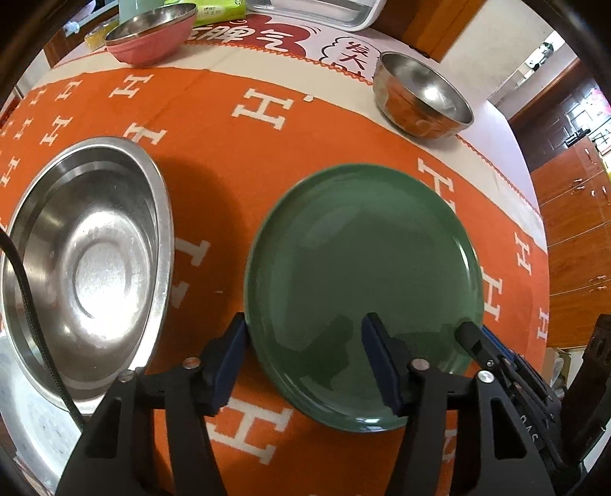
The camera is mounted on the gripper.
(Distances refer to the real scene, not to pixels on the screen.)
Could you work out the distance between the point at (133, 181) and the point at (204, 244)? Reply in plain English. Answer: I get 2.3 inches.
So how far is the point at (172, 304) from the point at (408, 357)? Reply in plain English. Answer: My estimate is 4.9 inches.
Along the camera's depth axis, how much farther is the point at (172, 304) than the point at (408, 357)? Reply in plain English. Answer: My estimate is 1.8 inches.
